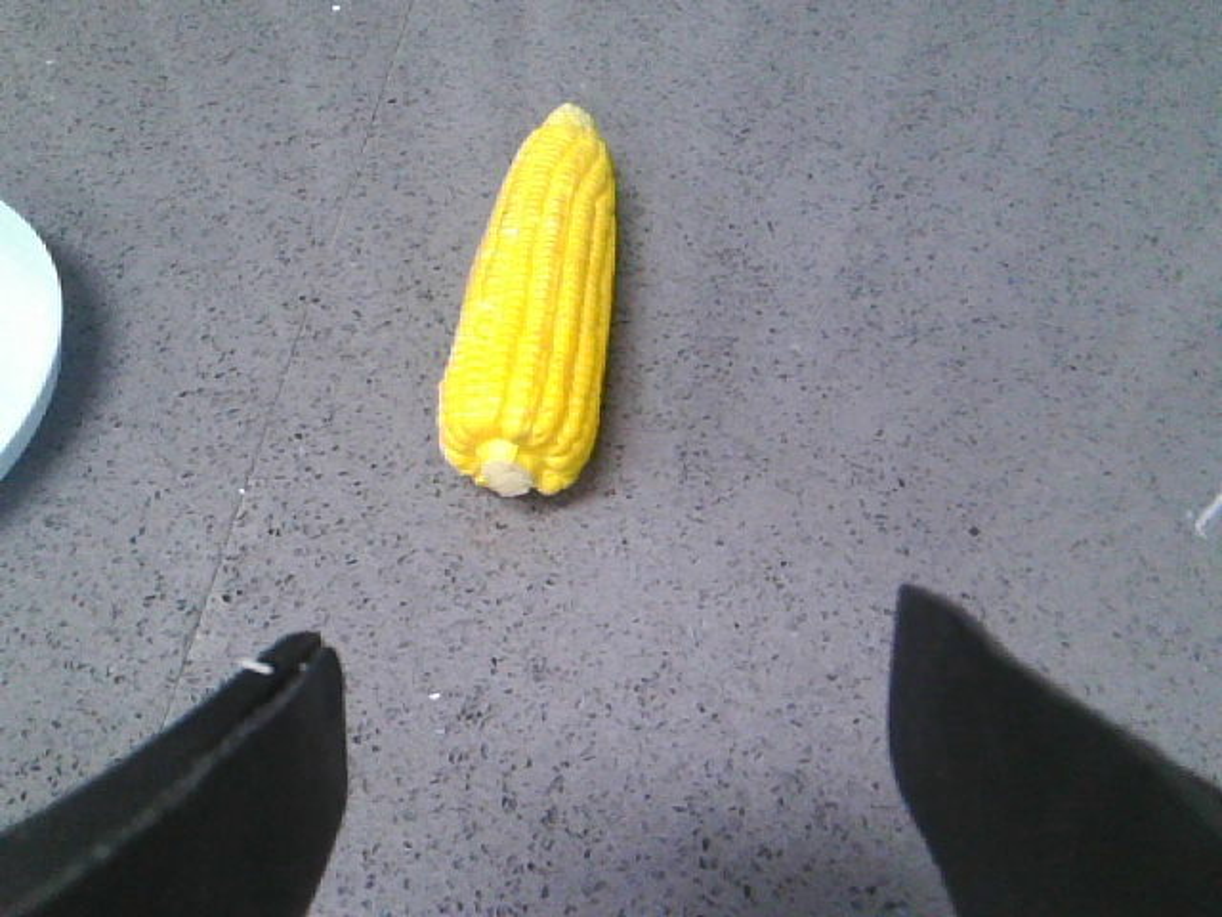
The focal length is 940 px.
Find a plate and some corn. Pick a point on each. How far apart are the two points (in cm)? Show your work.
Plate: at (31, 310), depth ≈ 33.4 cm
Corn: at (527, 354), depth ≈ 28.6 cm
Difference in the image plane ≈ 17.9 cm
Depth difference = 33.4 - 28.6 = 4.8 cm
Total distance = √(difference in the image plane² + depth difference²) = √(17.9² + 4.8²) = 18.5 cm
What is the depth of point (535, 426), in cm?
27.7
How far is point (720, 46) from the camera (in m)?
0.461
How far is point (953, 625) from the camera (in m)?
0.108
